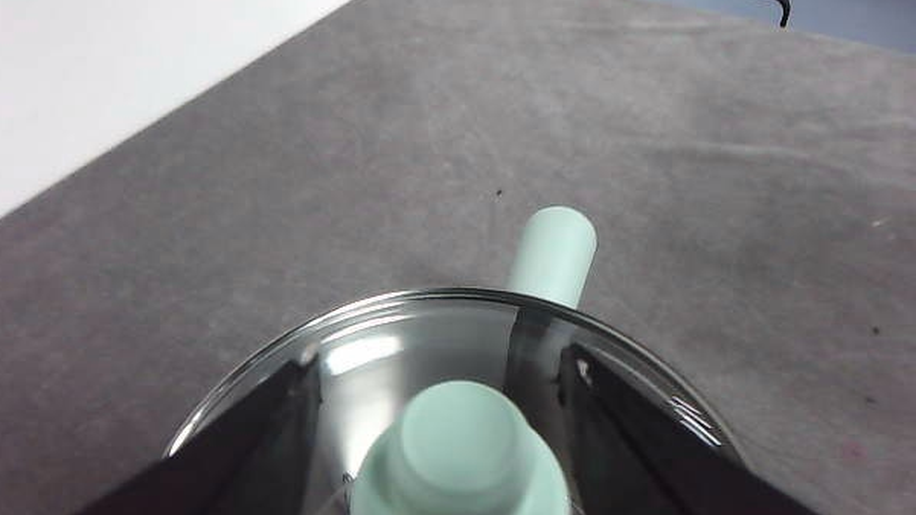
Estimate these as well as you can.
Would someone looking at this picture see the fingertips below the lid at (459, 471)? no
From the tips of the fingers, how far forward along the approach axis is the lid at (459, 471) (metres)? 0.007
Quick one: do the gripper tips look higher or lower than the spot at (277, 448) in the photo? higher
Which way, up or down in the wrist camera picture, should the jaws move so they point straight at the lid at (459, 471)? down
